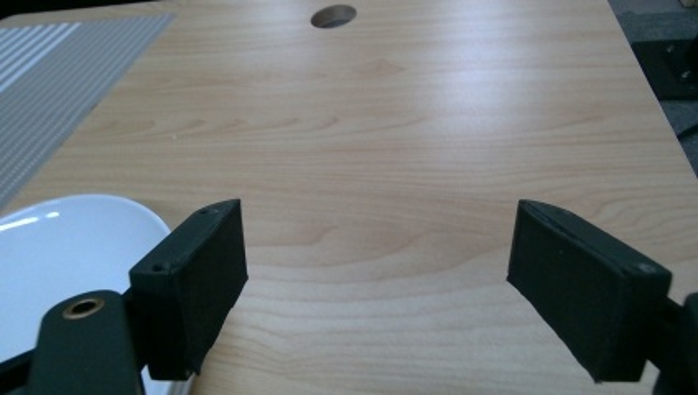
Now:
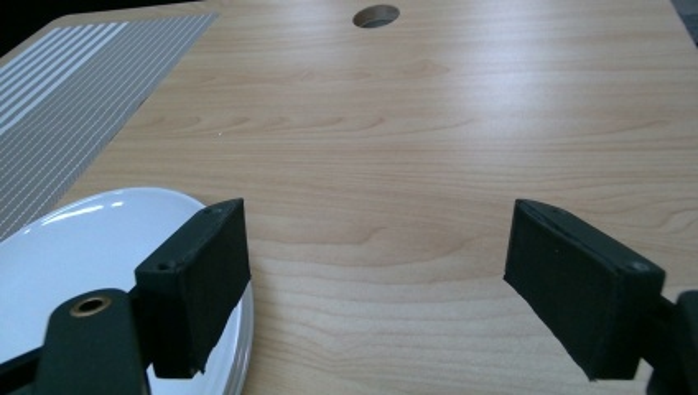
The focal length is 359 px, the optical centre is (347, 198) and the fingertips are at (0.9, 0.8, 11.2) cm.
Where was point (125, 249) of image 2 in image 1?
[68, 262]
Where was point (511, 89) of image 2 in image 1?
[461, 88]
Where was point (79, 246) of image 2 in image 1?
[19, 258]
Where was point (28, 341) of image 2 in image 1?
out of view
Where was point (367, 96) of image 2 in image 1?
[323, 96]
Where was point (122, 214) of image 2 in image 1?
[63, 225]
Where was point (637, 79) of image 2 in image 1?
[578, 77]
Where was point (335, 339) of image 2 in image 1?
[284, 341]
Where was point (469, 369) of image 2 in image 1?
[414, 363]
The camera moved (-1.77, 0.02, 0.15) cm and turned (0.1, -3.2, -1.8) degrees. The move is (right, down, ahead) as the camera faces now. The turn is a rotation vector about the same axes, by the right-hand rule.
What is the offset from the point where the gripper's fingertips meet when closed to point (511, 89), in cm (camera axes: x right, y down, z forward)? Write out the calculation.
Same point in image 1: (461, 88)
Lens distortion: small
With the camera's turn undone = (461, 88) rotated by (-0.1, 3.2, 1.8) degrees = (487, 91)
Shift in x = 487 - 511 = -24 px
Pixels from centre = 487 - 347 = 140 px
Depth = (focal length · move right - pixels from centre · move ahead) / shift = (359 · (-1.77) - 140 · 0.15) / (-24) = (-635.43 - 21) / (-24) = -656.43 / (-24) = 27.4 cm
Right of the camera ≈ 12.6 cm
Down from the camera ≈ -8.4 cm
Offset = (right, down, depth) - fingertips = (12.6, -8.4, 27.4) - (0.9, 0.8, 11.2) = (11.7, -9.2, 16.2) cm
Would the fingertips close on that exact spot? no
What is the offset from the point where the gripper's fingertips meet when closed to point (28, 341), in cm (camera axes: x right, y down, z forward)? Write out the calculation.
Same point in image 1: out of view, so can't triangulate
Depth ≈ 20.6 cm
Right of the camera ≈ -18.5 cm
Down from the camera ≈ 8.3 cm
Offset = (right, down, depth) - fingertips = (-18.5, 8.3, 20.6) - (0.9, 0.8, 11.2) = (-19.4, 7.5, 9.4) cm
Would the fingertips close on that exact spot? no
